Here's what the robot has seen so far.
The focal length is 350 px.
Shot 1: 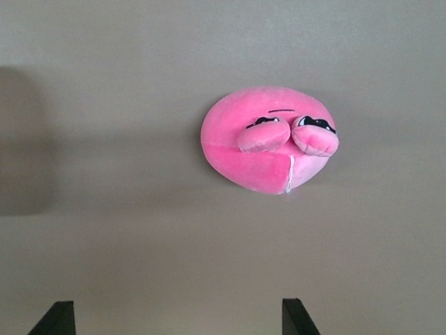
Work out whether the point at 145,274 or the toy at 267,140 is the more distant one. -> the point at 145,274
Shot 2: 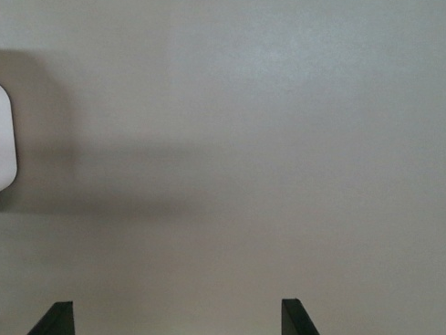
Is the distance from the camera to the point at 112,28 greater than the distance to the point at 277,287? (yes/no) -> no
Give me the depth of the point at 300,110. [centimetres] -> 59.5 centimetres
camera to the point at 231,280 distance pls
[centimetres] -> 65.9 centimetres
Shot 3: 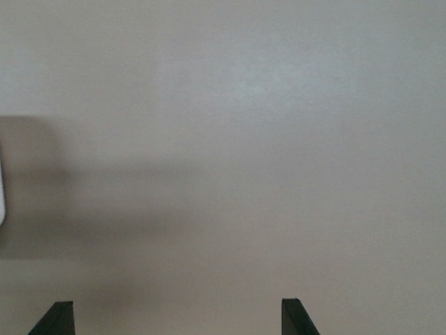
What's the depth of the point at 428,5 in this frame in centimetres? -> 58.5 centimetres
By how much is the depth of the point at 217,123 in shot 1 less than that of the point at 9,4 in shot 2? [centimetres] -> 8.0 centimetres
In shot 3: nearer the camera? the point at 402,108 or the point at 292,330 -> the point at 292,330
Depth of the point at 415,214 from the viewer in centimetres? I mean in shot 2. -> 63.0 centimetres
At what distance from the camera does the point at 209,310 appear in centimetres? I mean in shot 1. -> 66.3 centimetres
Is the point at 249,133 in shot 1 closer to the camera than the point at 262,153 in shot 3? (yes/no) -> yes
